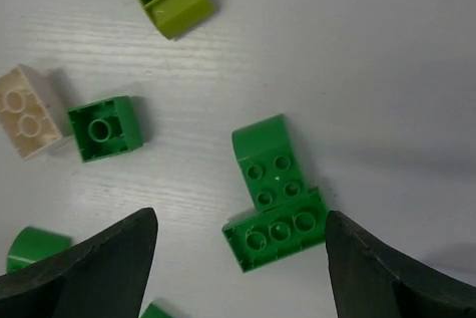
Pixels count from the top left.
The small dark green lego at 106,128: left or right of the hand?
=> left
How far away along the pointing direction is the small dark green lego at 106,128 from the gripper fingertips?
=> 8.3 centimeters
